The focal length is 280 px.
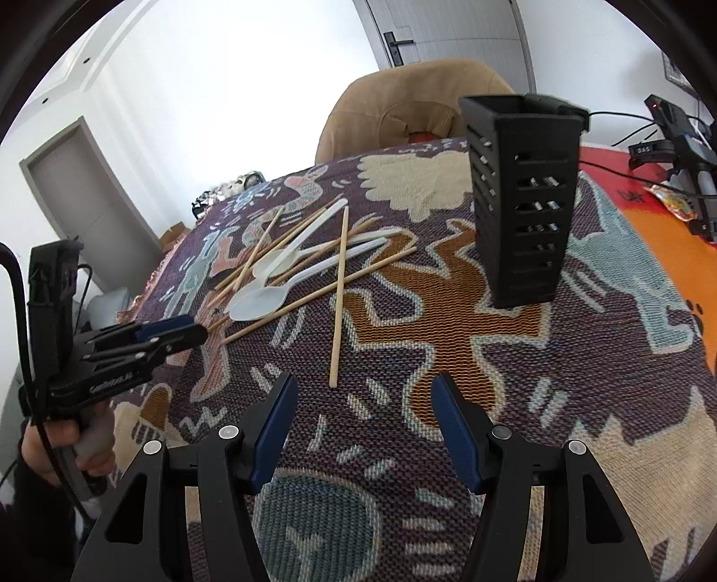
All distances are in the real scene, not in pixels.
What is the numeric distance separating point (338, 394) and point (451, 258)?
134 millimetres

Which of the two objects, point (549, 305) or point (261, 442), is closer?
point (261, 442)

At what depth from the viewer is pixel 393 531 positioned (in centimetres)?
10.1

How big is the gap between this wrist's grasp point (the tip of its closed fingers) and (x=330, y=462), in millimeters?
51

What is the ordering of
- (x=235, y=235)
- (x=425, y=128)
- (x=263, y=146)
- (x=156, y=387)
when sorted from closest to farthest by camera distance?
1. (x=156, y=387)
2. (x=235, y=235)
3. (x=425, y=128)
4. (x=263, y=146)

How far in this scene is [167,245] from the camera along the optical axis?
2159 mm

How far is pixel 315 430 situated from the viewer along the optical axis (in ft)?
0.49

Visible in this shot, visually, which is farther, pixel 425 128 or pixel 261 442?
pixel 425 128

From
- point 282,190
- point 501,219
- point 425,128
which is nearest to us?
point 501,219

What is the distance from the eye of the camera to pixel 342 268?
22.5 cm

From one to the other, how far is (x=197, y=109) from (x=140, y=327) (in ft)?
6.69

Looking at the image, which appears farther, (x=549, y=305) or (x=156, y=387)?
(x=156, y=387)

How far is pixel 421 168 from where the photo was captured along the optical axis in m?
0.34

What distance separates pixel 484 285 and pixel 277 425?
162 millimetres

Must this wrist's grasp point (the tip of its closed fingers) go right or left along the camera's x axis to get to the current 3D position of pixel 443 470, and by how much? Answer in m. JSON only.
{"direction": "right", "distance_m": 0.038}

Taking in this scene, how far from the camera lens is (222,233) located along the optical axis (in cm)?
40.9

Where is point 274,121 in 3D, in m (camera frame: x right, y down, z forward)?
(-0.568, -1.195, 1.410)

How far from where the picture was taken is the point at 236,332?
0.758 feet

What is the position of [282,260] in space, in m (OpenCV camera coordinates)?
(-0.079, -0.047, 0.263)

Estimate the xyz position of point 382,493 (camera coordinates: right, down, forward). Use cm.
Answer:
(1.0, 9.3, 11.6)

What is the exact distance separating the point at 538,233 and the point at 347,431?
0.15 m

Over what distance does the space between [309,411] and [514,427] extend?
11.8 cm

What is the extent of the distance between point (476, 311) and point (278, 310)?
0.16 metres

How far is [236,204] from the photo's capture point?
49.3 cm

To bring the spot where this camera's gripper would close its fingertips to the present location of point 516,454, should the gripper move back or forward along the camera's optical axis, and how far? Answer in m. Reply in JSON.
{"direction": "back", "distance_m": 0.067}

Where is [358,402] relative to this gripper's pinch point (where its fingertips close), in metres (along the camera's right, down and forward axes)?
(-0.004, 0.018, 0.026)

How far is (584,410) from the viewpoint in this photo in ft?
0.34
